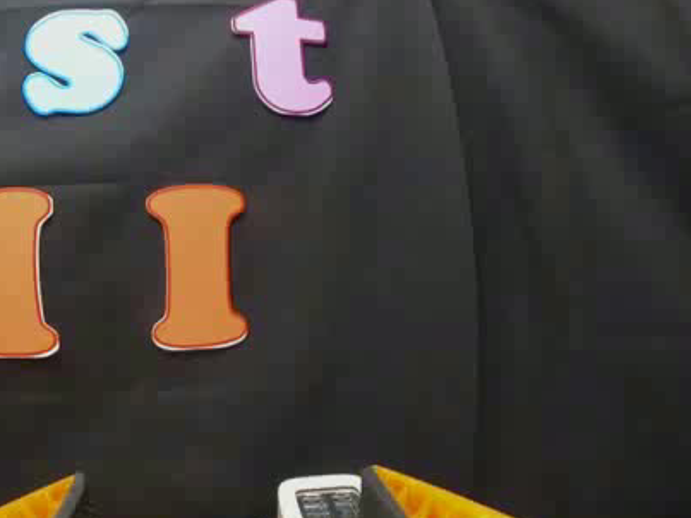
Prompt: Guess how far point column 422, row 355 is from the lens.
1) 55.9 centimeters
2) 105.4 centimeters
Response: 2)

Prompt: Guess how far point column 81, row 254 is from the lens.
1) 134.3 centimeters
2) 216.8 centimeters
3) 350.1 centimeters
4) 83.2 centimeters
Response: 4)

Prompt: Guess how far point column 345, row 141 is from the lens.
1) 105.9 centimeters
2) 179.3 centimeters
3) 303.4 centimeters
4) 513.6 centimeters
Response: 1)

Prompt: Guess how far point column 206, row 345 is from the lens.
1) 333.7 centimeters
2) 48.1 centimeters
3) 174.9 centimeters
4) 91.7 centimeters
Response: 4)

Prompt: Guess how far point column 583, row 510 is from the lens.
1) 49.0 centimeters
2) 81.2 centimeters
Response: 2)

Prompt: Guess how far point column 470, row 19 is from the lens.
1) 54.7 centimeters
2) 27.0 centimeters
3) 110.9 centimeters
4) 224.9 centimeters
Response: 3)

